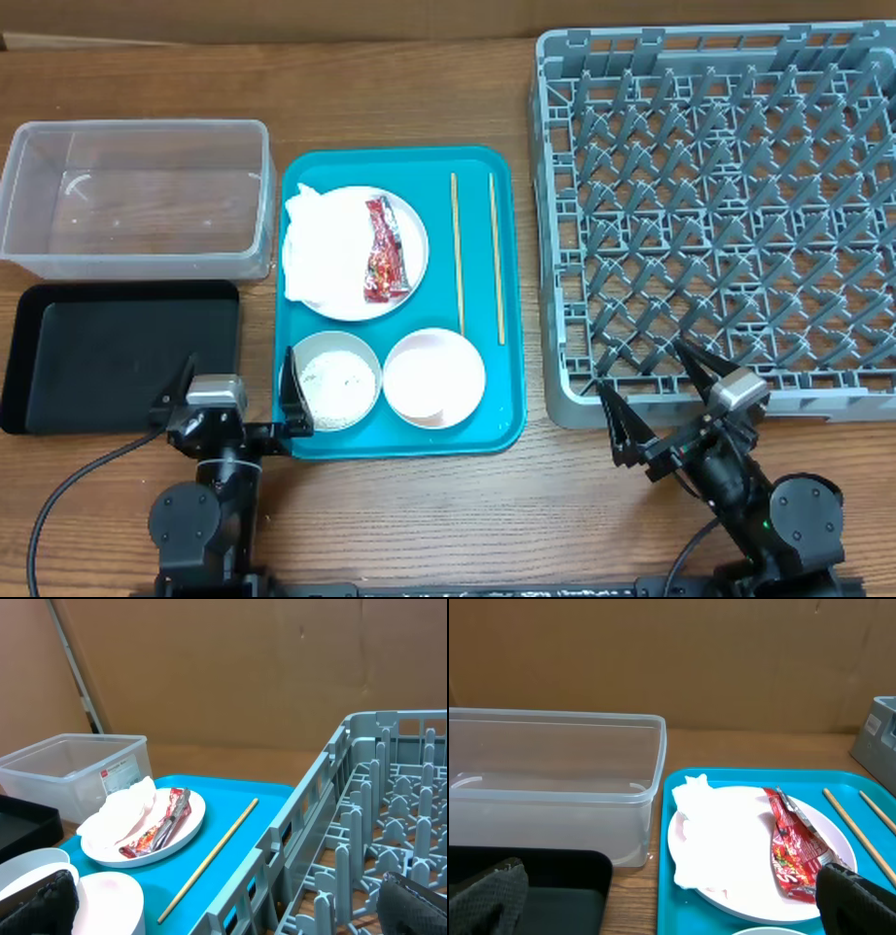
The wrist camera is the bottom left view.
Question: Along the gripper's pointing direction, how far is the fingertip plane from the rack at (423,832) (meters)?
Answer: Approximately 0.199 m.

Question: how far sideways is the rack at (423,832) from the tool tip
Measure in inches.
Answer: Right 8.0 in.

